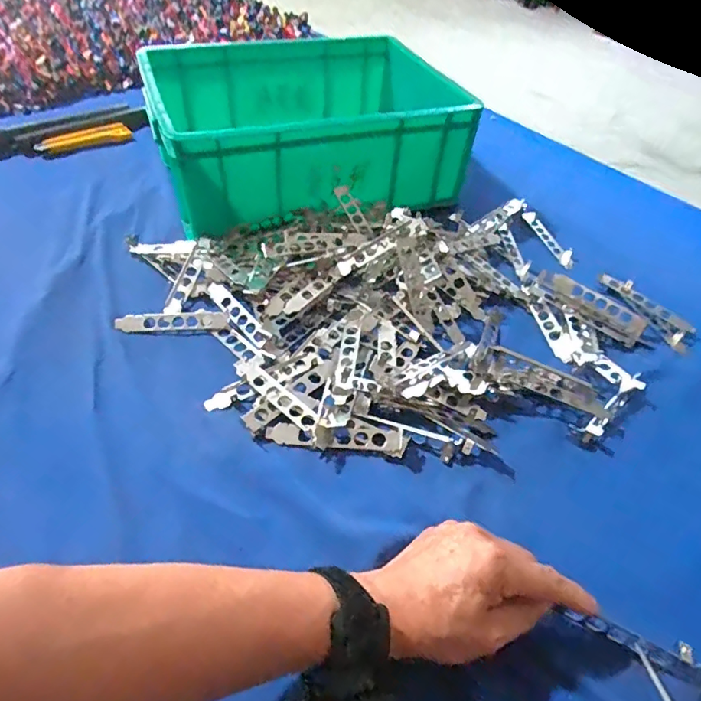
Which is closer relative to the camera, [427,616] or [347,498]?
[427,616]

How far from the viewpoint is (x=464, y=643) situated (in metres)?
0.306

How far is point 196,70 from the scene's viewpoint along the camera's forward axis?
763 mm

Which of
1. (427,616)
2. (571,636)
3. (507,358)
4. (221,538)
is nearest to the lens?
(427,616)

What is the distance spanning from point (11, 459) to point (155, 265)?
0.893 ft

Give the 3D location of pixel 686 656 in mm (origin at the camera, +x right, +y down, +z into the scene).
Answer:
(224, 204, 336)

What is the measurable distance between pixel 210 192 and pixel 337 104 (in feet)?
1.232

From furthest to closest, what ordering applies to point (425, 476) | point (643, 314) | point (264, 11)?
point (264, 11) > point (643, 314) > point (425, 476)

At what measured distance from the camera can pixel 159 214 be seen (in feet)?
2.338

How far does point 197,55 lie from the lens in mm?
750

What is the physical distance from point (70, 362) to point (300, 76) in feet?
1.914

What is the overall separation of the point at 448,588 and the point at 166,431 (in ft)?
0.925

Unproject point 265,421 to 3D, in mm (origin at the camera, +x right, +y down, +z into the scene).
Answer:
(-76, 64, 457)

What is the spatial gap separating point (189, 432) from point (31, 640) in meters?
0.275

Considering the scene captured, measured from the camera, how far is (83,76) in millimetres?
967

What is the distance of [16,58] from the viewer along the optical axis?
0.973 meters

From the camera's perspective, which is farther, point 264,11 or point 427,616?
point 264,11

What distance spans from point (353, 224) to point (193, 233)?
0.667ft

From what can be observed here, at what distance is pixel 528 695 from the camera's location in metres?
0.324

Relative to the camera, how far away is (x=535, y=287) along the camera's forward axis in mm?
594

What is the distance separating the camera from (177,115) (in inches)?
31.30

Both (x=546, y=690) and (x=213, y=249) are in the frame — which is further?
(x=213, y=249)

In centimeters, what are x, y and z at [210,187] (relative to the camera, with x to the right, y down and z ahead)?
(-16.7, -19.5, 60.3)
